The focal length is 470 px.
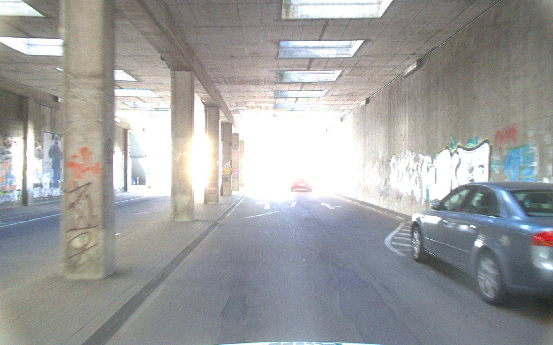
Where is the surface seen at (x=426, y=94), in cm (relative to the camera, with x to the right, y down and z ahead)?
(457, -225, 1458)

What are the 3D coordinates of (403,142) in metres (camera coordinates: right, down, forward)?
(4.50, -0.94, 17.04)

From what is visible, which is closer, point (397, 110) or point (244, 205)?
point (397, 110)

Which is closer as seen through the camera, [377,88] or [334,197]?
[377,88]

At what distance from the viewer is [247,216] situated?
51.7 ft

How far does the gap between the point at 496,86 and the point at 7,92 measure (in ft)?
58.5

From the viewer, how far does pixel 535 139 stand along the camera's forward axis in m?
8.70

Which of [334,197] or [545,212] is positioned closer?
[545,212]

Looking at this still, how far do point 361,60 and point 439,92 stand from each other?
2.81m

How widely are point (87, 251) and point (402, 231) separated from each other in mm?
8585

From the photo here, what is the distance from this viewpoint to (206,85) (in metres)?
16.0

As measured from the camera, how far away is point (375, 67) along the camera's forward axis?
16.2 m

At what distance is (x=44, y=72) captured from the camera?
16.9 m

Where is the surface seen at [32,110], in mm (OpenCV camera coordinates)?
(-10855, -2464, 20357)

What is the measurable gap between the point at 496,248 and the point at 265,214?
1183 cm

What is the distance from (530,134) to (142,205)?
16.4 metres

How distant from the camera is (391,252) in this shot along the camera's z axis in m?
9.01

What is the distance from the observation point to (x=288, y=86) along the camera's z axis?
19188 millimetres

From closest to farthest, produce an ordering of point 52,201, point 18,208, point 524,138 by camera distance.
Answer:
point 524,138
point 18,208
point 52,201

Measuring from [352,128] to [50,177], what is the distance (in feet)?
53.8

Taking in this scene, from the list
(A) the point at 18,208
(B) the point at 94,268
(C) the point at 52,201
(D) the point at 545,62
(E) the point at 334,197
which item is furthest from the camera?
(E) the point at 334,197

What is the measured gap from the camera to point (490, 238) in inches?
224

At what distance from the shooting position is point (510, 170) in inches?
378
